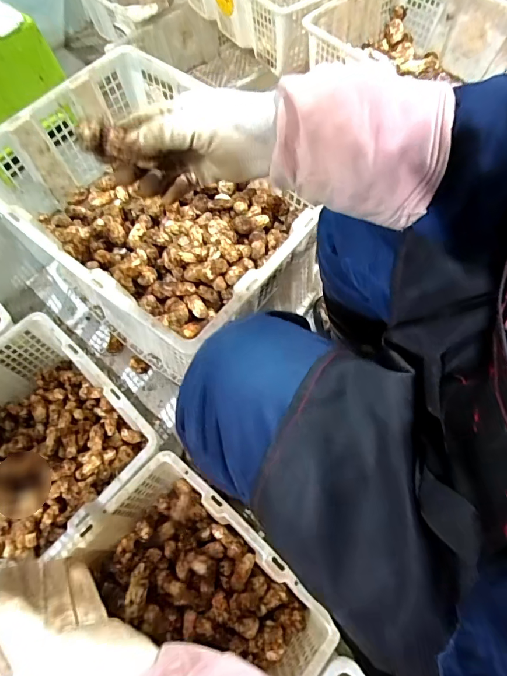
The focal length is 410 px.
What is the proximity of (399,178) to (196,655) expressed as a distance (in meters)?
0.361

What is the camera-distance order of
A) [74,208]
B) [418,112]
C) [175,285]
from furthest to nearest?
1. [74,208]
2. [175,285]
3. [418,112]

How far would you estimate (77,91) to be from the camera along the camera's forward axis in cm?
65.1

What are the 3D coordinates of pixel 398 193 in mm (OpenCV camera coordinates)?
(114, -114, 316)

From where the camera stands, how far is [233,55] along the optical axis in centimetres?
130.1

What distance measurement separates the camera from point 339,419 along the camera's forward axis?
309 millimetres

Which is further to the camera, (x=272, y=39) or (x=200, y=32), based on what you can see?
(x=200, y=32)

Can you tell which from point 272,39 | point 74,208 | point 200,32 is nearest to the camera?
point 74,208

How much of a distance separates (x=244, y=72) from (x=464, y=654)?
1.511 m

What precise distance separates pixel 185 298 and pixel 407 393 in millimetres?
349

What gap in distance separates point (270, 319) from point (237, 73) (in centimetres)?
124.3

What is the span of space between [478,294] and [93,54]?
1.568 m

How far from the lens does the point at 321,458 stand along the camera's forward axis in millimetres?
307

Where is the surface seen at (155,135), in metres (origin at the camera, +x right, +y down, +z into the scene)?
(-0.073, -0.152, 0.300)

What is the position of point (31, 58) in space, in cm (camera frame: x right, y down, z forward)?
(-51.1, -64.7, 92.1)

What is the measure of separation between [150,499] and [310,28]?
3.157 feet

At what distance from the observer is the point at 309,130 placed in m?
0.298

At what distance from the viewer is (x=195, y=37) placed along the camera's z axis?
123.8cm

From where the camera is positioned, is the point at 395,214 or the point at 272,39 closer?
the point at 395,214

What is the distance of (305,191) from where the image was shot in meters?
0.338

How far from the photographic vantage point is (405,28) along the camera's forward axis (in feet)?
3.140

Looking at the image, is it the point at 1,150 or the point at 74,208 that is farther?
the point at 74,208

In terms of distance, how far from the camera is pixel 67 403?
808 millimetres
